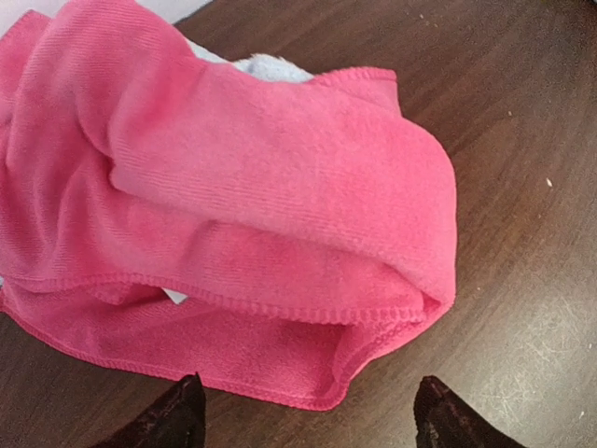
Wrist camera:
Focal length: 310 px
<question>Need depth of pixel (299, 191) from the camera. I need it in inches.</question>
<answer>3.5 inches</answer>
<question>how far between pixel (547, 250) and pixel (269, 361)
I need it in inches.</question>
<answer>6.8 inches</answer>
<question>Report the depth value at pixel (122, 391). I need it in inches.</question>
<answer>5.7 inches</answer>
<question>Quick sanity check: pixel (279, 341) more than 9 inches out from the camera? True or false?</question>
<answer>False</answer>
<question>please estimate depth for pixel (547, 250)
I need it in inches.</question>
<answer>6.0 inches</answer>
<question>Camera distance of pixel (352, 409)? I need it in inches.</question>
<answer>5.6 inches</answer>
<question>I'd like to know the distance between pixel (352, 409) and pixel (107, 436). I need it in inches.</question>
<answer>6.0 inches</answer>
